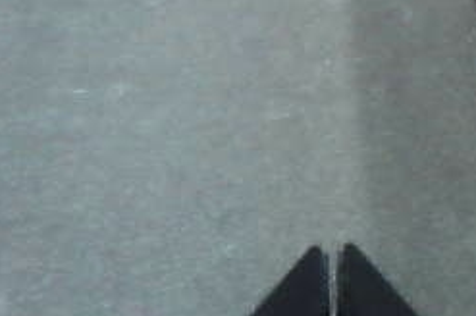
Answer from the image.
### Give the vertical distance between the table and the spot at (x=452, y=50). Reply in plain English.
Measured up from the table, the spot at (x=452, y=50) is at 0 millimetres.

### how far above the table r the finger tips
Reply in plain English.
The fingertips are 124 millimetres off the table.

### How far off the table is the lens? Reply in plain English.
The camera is 216 millimetres above the table.

